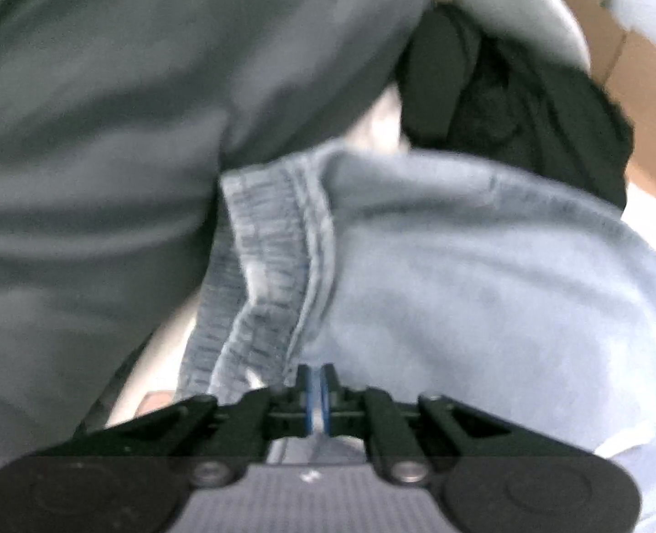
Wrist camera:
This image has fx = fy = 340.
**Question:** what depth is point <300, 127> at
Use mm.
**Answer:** about 206 mm

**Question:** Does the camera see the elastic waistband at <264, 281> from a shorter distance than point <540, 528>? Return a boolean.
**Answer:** false

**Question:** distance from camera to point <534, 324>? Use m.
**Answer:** about 0.178 m

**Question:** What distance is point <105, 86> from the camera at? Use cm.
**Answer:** about 10.9 cm

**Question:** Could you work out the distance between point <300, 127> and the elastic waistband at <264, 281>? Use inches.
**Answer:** about 4.2 in

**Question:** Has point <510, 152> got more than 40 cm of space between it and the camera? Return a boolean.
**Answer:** false

